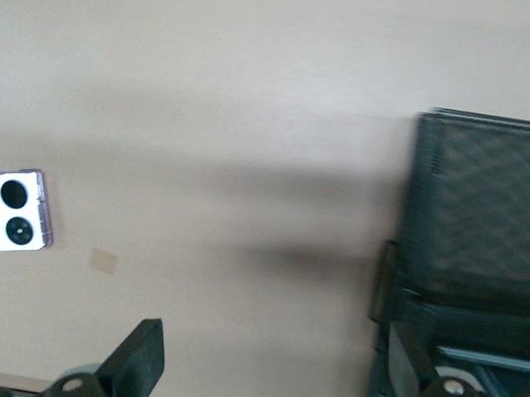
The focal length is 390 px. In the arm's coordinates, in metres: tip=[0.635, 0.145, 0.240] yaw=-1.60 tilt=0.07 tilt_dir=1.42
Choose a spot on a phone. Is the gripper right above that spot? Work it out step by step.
Phone: at (13, 212)
Going straight down, the gripper lands at: (309, 221)
Gap right in the picture ≈ -0.320 m
Gap up in the picture ≈ 0.011 m
Picture right, in the arm's axes = (cos(yaw), sin(yaw)) = (cos(-1.60), sin(-1.60)) = (-0.029, -1.000)
Picture up, in the arm's axes = (-sin(yaw), cos(yaw)) = (1.000, -0.029)
Move = gap right × picture right + gap up × picture up = -0.320 × (-0.029, -1.000) + 0.011 × (1.000, -0.029) = (0.020, 0.320) m
New position = tip + move = (0.635, 0.145) + (0.020, 0.320) = (0.655, 0.465) m
Length of the move = √(0.020² + 0.320²) = 0.321 m
Lined up (within 0.02 m)? 0.321 ≥ 0.02, so no
